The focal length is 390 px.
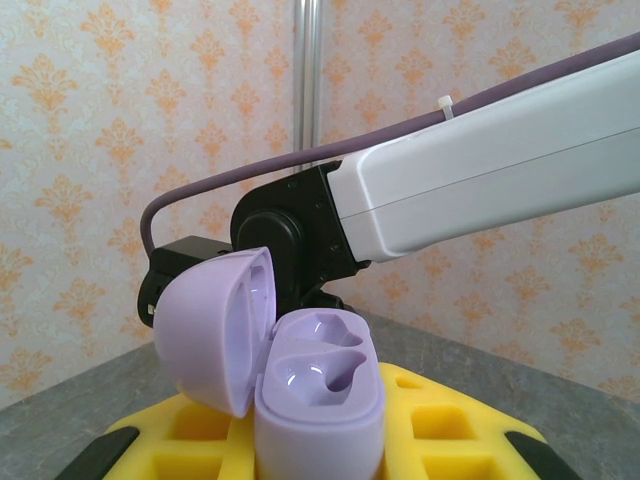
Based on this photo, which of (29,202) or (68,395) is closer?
(29,202)

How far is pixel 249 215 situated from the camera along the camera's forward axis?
0.202 m

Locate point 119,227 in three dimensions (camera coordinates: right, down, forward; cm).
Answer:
(-25.2, -1.7, 50.4)

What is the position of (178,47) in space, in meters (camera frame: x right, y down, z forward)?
(-0.182, -0.258, 0.520)

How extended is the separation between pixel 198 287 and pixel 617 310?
2.063 ft

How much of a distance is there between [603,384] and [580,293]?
13.4cm

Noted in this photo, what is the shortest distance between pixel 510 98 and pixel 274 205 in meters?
0.115

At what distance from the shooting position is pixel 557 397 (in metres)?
0.477

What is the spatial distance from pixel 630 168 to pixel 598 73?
0.124 feet

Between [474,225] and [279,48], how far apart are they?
0.600 metres

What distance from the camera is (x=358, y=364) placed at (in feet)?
0.232

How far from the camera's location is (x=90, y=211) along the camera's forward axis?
1.547 ft

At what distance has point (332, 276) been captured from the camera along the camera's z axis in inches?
7.79

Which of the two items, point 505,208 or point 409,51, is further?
point 409,51

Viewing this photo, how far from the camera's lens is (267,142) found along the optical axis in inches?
27.11

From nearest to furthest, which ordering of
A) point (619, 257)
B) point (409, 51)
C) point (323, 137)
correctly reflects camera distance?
point (619, 257) → point (409, 51) → point (323, 137)

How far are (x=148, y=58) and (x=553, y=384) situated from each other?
0.664 metres

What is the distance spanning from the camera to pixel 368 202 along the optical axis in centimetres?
18.4

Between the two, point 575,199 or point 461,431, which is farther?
point 575,199

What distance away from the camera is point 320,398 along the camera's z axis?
6.6 cm

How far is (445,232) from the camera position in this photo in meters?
0.180

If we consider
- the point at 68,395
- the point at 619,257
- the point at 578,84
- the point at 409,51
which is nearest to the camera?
the point at 578,84

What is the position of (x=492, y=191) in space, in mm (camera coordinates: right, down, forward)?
(76, -21, 168)
